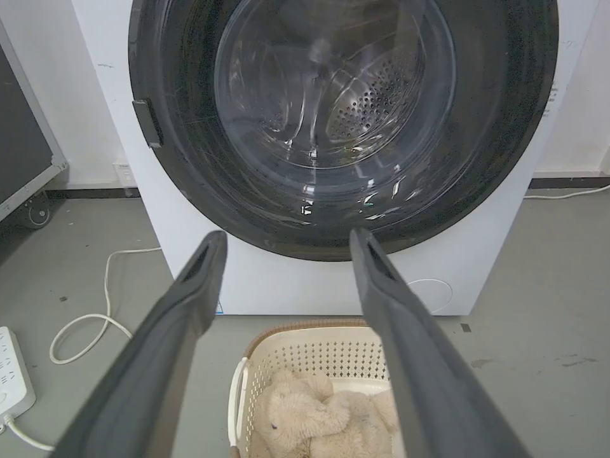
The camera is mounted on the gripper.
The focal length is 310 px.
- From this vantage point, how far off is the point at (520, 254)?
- 835 millimetres.
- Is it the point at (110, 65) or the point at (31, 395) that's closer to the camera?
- The point at (110, 65).
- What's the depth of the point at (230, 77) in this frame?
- 404 millimetres.
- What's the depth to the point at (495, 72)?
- 345 millimetres.
